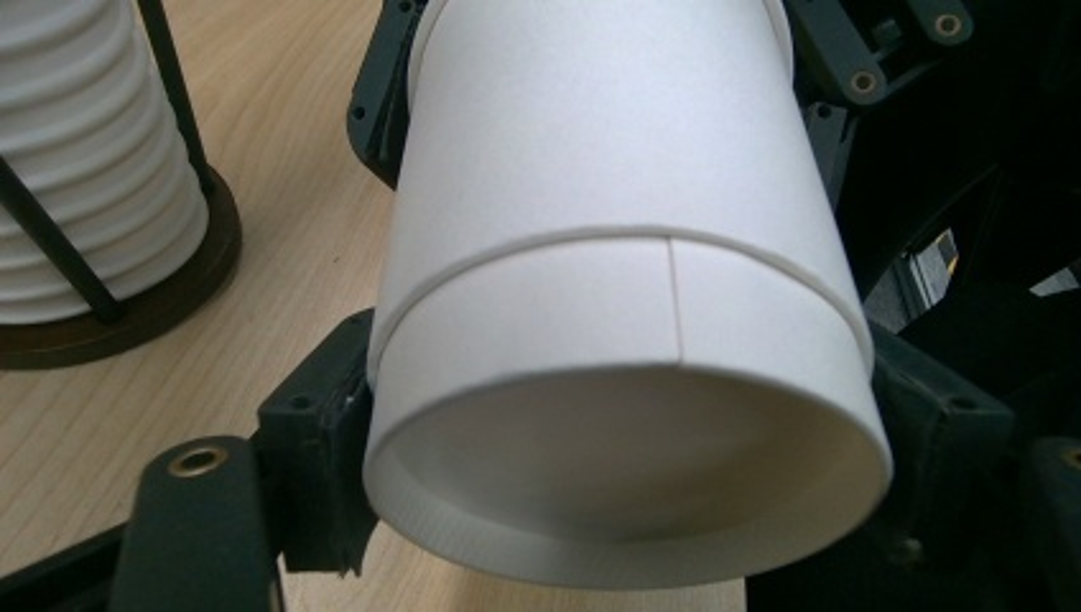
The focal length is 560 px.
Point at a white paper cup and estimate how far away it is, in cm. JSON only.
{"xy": [692, 465], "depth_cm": 7.5}
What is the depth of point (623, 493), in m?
0.08
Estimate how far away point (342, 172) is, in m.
0.26
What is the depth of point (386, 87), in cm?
12.3
